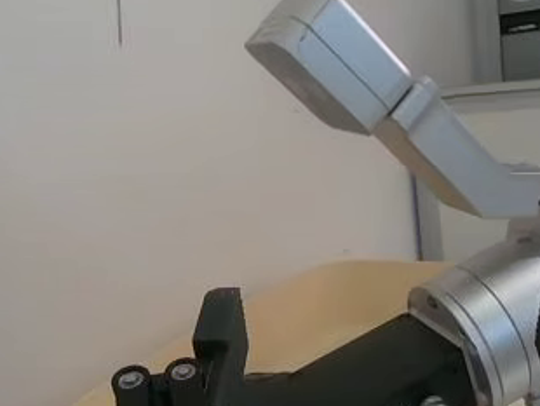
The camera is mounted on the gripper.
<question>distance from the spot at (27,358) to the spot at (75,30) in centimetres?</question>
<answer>Approx. 22.0 cm</answer>
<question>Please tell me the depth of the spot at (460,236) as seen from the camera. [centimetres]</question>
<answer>Approx. 87.1 cm</answer>
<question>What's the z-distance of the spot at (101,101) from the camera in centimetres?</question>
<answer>Approx. 50.5 cm</answer>
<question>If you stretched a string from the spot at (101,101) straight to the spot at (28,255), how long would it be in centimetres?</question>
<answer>Approx. 11.7 cm</answer>
